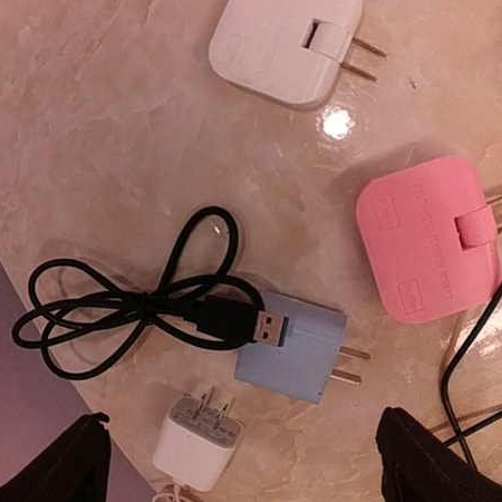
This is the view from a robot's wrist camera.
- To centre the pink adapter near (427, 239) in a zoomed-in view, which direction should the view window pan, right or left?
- right
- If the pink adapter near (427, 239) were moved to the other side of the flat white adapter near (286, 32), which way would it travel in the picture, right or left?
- left
